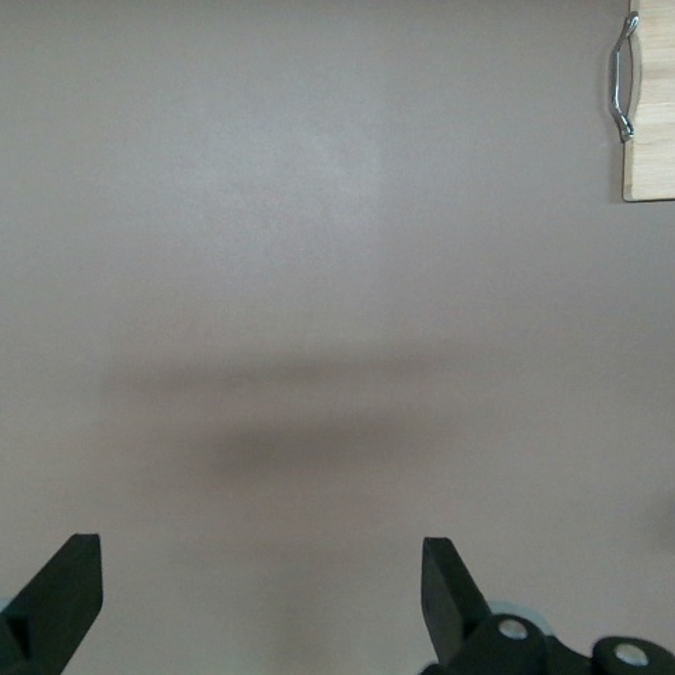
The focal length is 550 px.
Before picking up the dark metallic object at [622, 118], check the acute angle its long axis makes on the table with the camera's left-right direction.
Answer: 87°
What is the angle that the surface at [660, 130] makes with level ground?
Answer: 3°
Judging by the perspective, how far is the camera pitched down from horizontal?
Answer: 80°
